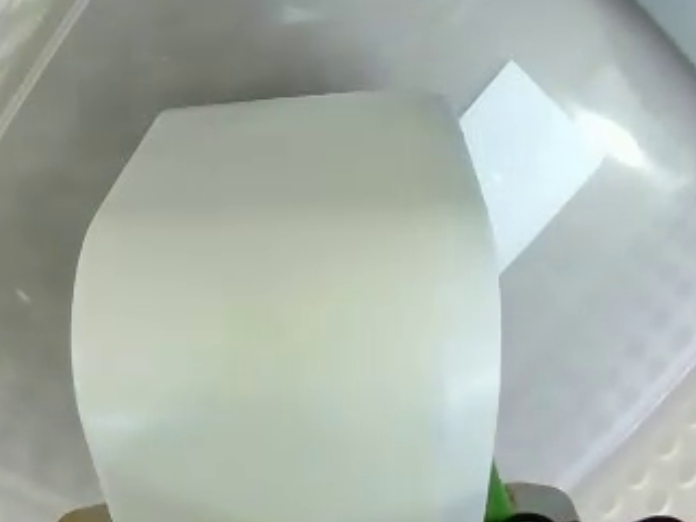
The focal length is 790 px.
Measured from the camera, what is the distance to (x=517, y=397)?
0.678 ft

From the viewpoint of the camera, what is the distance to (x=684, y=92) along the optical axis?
17.7 centimetres

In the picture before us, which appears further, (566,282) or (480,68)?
(566,282)

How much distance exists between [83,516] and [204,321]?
51mm

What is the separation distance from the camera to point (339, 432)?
8.1 cm

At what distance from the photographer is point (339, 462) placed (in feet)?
0.270

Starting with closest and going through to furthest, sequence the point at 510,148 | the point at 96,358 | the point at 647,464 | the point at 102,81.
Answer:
the point at 96,358 < the point at 102,81 < the point at 510,148 < the point at 647,464

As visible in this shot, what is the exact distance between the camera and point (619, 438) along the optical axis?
0.733 ft

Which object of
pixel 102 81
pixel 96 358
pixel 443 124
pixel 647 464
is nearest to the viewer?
pixel 96 358

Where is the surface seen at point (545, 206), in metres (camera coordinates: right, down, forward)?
(0.047, -0.012, 0.181)

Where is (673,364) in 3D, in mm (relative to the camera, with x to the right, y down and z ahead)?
(95, 31, 216)

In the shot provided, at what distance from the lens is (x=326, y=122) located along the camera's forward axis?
4.22 inches

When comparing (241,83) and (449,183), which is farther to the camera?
(241,83)

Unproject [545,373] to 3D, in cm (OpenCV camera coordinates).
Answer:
(5.3, 3.0, 20.5)

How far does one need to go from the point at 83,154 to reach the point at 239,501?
0.300ft

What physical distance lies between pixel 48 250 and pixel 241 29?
62mm

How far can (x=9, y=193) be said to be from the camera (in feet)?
0.494

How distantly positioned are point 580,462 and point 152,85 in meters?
0.162

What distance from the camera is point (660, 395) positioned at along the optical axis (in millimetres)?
220

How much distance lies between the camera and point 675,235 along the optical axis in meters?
0.196

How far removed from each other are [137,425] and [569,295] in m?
0.139

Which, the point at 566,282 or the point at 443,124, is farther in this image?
the point at 566,282

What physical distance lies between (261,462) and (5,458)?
120 mm
